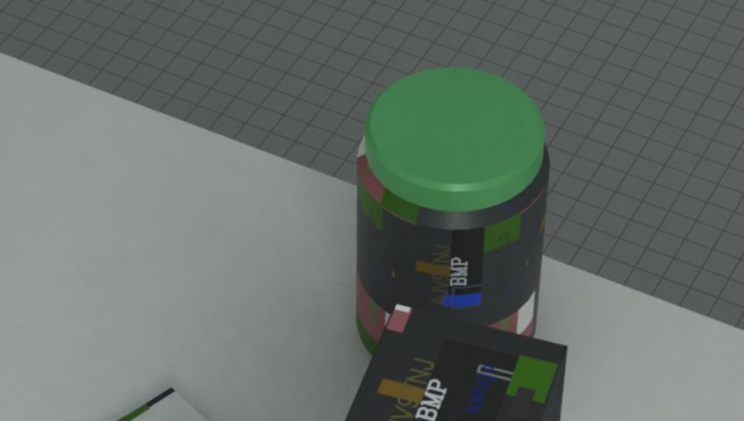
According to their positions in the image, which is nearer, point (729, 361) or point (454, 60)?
point (729, 361)

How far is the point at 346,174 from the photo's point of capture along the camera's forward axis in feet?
6.678

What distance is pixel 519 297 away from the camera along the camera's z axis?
100.4cm

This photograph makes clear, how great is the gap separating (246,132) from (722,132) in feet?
1.322

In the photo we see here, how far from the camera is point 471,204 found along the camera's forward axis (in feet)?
3.128

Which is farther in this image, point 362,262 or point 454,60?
point 454,60

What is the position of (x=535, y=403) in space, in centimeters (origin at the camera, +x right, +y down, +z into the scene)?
(5.0, 5.9, 74.6)

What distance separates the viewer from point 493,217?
0.960m

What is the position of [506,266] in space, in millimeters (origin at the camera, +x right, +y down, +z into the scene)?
(54, 22, 983)

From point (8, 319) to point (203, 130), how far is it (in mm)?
142

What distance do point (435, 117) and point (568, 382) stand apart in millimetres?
139

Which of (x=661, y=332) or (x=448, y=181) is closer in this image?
(x=448, y=181)

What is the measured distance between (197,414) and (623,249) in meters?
1.020

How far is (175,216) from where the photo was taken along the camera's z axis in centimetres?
110.2

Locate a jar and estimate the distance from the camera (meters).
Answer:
[451, 202], 0.952 meters

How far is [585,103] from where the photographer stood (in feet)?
6.883

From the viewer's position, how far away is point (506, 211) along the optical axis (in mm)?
962

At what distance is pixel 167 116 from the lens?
3.766 ft
